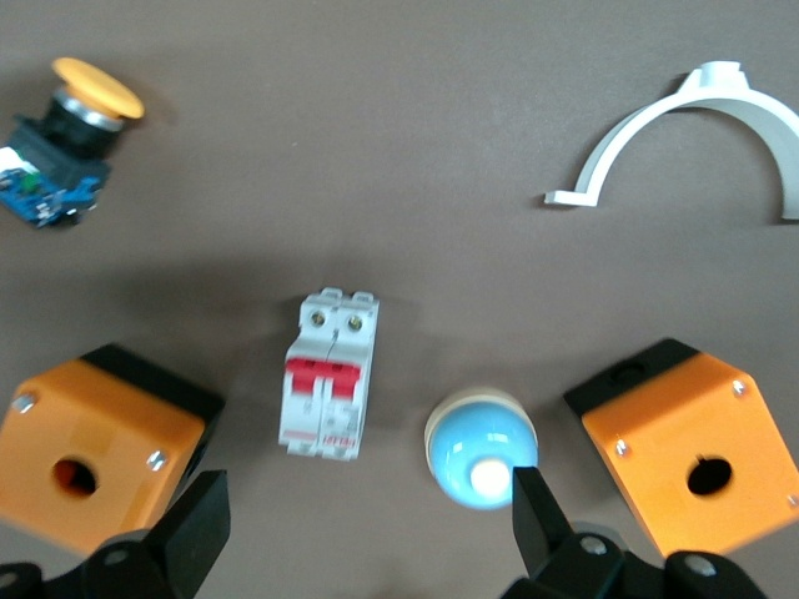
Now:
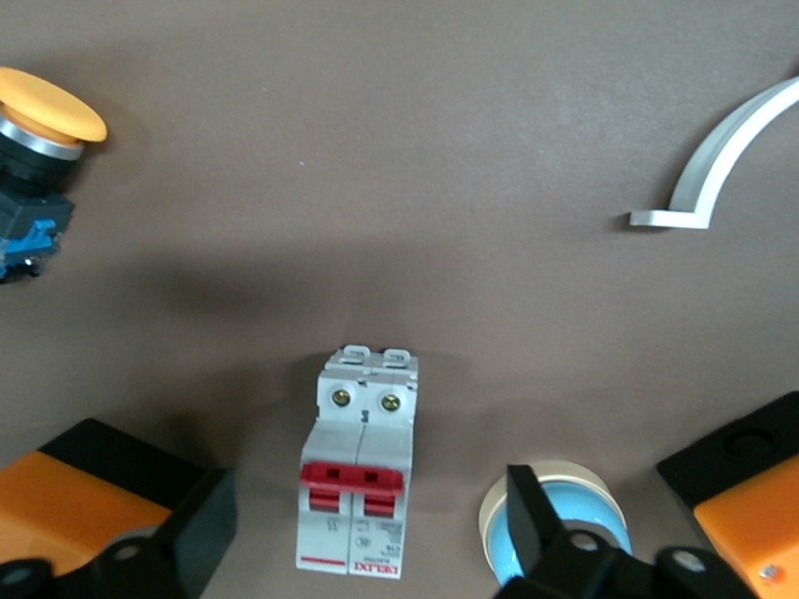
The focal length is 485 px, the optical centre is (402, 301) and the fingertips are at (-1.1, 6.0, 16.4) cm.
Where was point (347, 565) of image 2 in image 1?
[318, 437]
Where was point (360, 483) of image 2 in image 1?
[329, 372]
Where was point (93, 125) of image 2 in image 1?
[133, 105]
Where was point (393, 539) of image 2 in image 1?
[352, 419]
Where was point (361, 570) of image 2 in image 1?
[328, 443]
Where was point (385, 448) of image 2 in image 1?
[349, 352]
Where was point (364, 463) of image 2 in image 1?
[333, 359]
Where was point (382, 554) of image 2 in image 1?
[344, 429]
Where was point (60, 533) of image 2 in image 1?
[100, 411]
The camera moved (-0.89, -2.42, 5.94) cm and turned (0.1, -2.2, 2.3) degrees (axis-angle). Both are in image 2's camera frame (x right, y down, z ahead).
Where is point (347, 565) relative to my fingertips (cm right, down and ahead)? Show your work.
Match in image 1: (318, 437)
Lens distortion: small
Without the rotation = (318, 437) rotated by (-0.1, 2.2, -2.3) degrees = (343, 440)
Disparity in y = 440 − 565 = -125 px
Pixels from centre = 440 − 301 = 139 px
Depth = (focal length × move down − pixels from centre × move ahead) / disparity = (485 × (-2.42) − 139 × 5.94) / (-125) = (-1173.7 − 825.66) / (-125) = -1999.36 / (-125) = 16.0 cm
Right of the camera = (x − centre x) × depth / focal length = (347 − 402) × 16.0 / 485 = -1.8 cm
Down from the camera = (y − centre y) × depth / focal length = (565 − 301) × 16.0 / 485 = 8.7 cm
From the fingertips = (right, down, depth) − fingertips = (-1.8, 8.7, 16.0) − (-1.1, 6.0, 16.4) = (-0.7, 2.7, -0.4) cm
Would closing now pinch that exact spot? no
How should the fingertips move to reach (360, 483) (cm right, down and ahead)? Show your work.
Match in image 1: (329, 372)
Lens distortion: small
Without the rotation = (329, 372) rotated by (-0.1, 2.2, -2.3) degrees = (351, 375)
Disparity in y = 375 − 483 = -108 px
Pixels from centre = 375 − 301 = 74 px
Depth = (focal length × move down − pixels from centre × move ahead) / disparity = (485 × (-2.42) − 74 × 5.94) / (-108) = (-1173.7 − 439.56) / (-108) = -1613.26 / (-108) = 14.9 cm
Right of the camera = (x − centre x) × depth / focal length = (360 − 402) × 14.9 / 485 = -1.3 cm
Down from the camera = (y − centre y) × depth / focal length = (483 − 301) × 14.9 / 485 = 5.6 cm
From the fingertips = (right, down, depth) − fingertips = (-1.3, 5.6, 14.9) − (-1.1, 6.0, 16.4) = (-0.2, -0.4, -1.5) cm
Would closing now pinch that exact spot? yes
